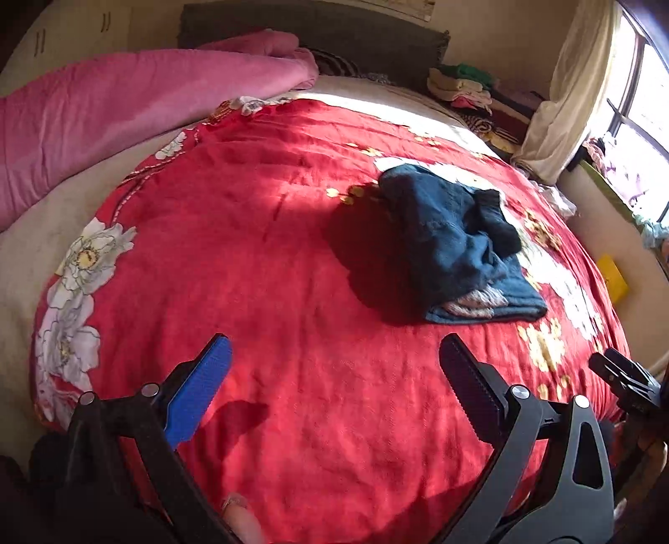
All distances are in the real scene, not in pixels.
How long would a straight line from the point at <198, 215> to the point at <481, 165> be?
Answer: Approx. 0.649 meters.
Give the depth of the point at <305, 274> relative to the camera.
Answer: Approx. 0.211 meters.
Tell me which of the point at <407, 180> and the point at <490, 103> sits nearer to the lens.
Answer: The point at <407, 180>.
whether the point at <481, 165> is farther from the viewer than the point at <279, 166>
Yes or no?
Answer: Yes.
